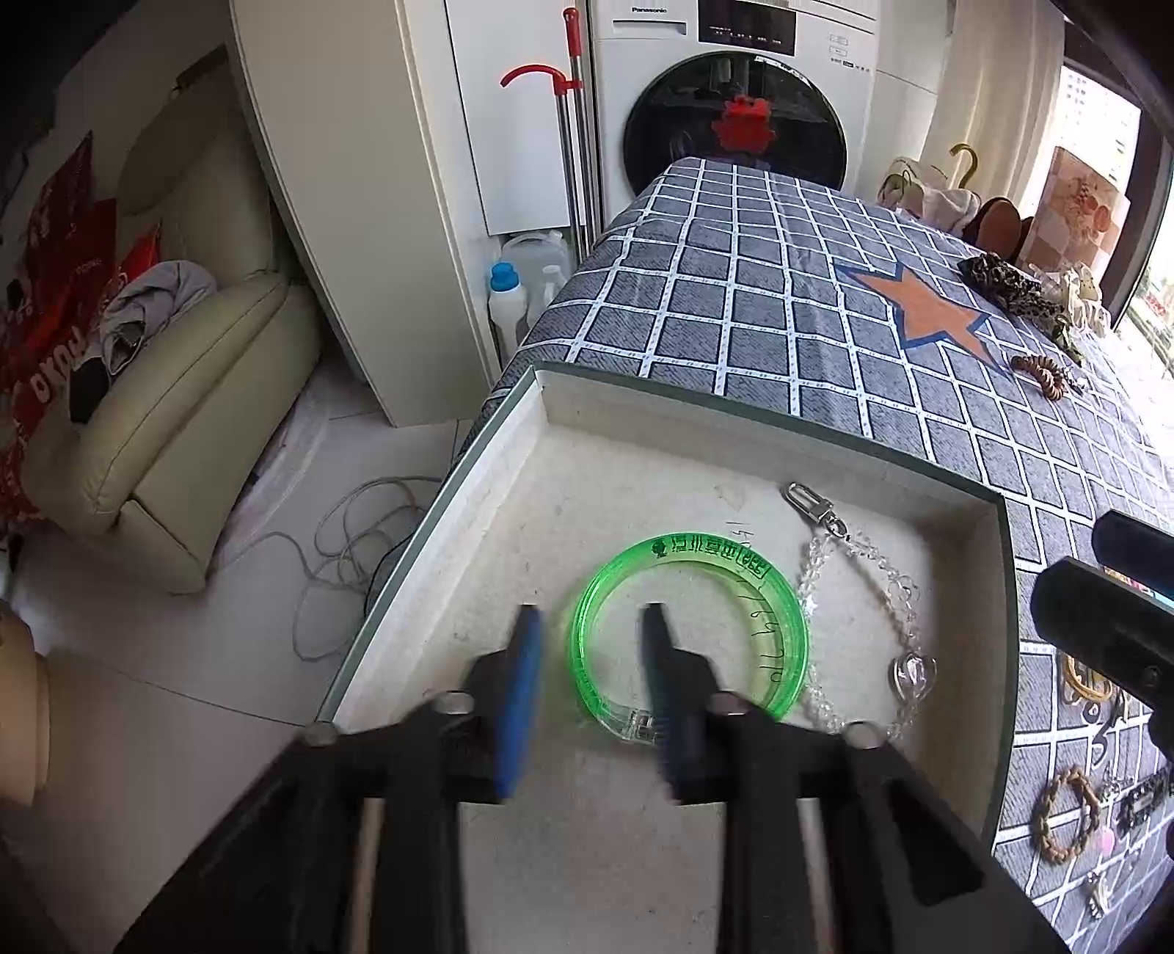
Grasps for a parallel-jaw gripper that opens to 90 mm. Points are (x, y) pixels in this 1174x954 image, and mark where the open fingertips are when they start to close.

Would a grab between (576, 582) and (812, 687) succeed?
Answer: Yes

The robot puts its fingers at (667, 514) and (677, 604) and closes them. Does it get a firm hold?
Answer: Yes

